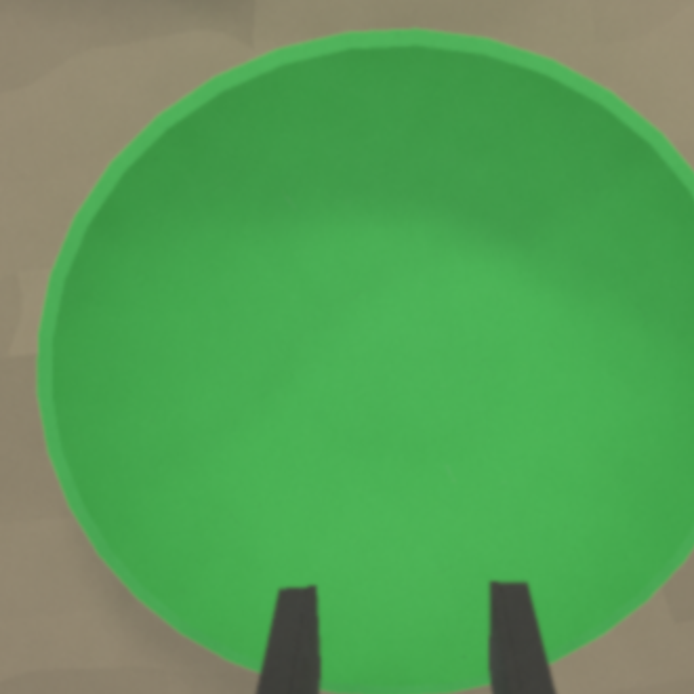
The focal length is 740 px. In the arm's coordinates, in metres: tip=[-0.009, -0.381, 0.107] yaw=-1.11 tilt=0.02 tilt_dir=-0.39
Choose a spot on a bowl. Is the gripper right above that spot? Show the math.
Bowl: pixel (396, 356)
Going straight down, the gripper lands at: (394, 363)
Error right in the picture ~ 0.000 m
Error up in the picture ~ 0.002 m
Picture right, in the arm's axes = (cos(yaw), sin(yaw)) = (cos(-1.11), sin(-1.11)) = (0.445, -0.896)
Picture up, in the arm's axes = (-sin(yaw), cos(yaw)) = (0.896, 0.445)
Move = error right * picture right + error up * picture up = 0.000 * (0.445, -0.896) + 0.002 * (0.896, 0.445) = (0.002, 0.001) m
New position = tip + move = (-0.009, -0.381) + (0.002, 0.001) = (-0.007, -0.380) m
Length of the move = sqrt(0.002**2 + 0.001**2) = 0.002 m
Lined up (within 0.02 m)? 0.002 < 0.02, so yes
